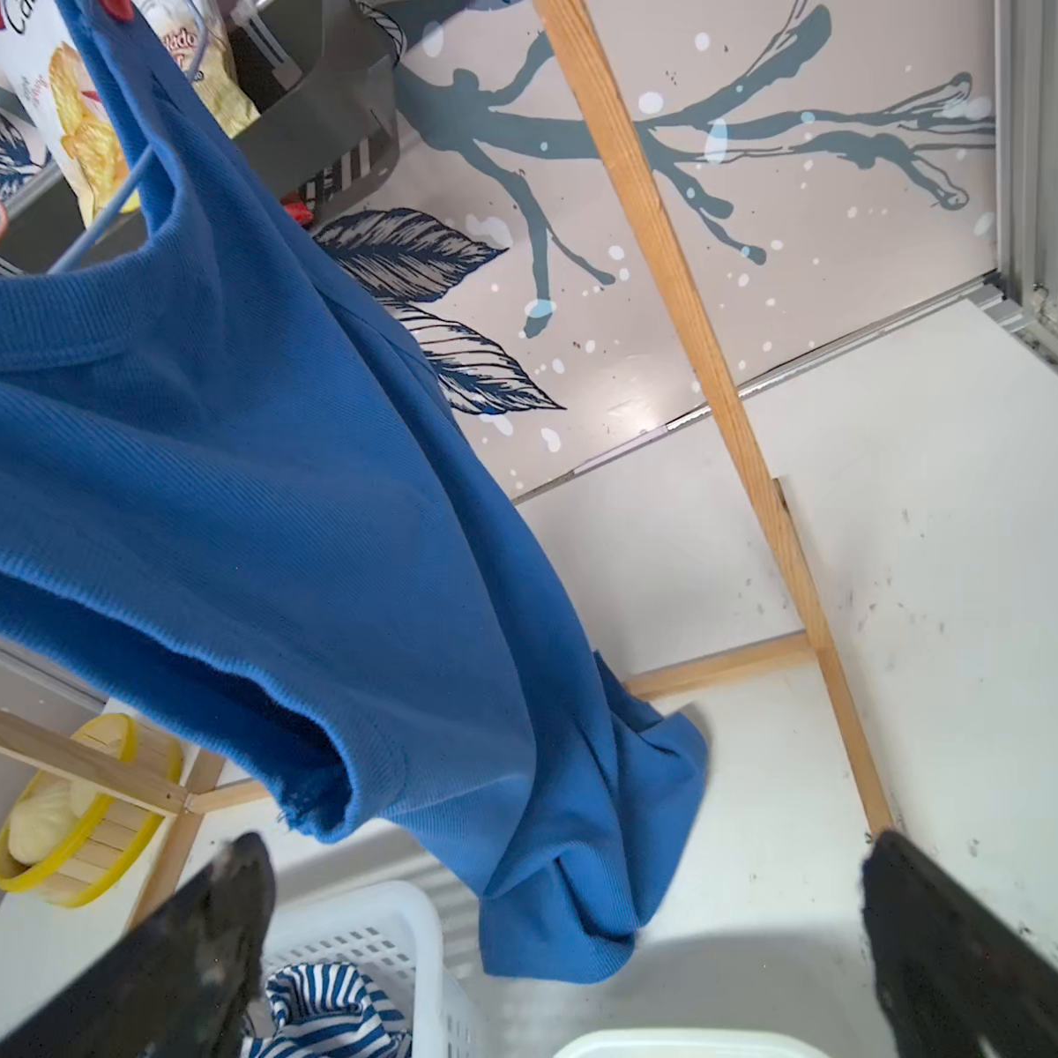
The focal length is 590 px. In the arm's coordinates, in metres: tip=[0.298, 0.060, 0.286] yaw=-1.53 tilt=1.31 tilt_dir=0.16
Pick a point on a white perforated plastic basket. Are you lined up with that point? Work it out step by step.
White perforated plastic basket: at (376, 927)
Going straight down, the gripper lands: below the image
Error right in the image ≈ -0.201 m
Error up in the image ≈ 0.057 m
Image right, in the arm's axes = (cos(yaw), sin(yaw)) = (cos(-1.53), sin(-1.53)) = (0.041, -0.999)
Image up, in the arm's axes = (-sin(yaw), cos(yaw)) = (0.999, 0.041)
Move = error right · image right + error up · image up = -0.201 · (0.041, -0.999) + 0.057 · (0.999, 0.041) = (0.049, 0.203) m
Target = tip + move = (0.298, 0.060) + (0.049, 0.203) = (0.347, 0.263) m
Distance to move = √(0.049² + 0.203²) = 0.209 m
Lined up (within 0.02 m)? 0.209 ≥ 0.02, so no
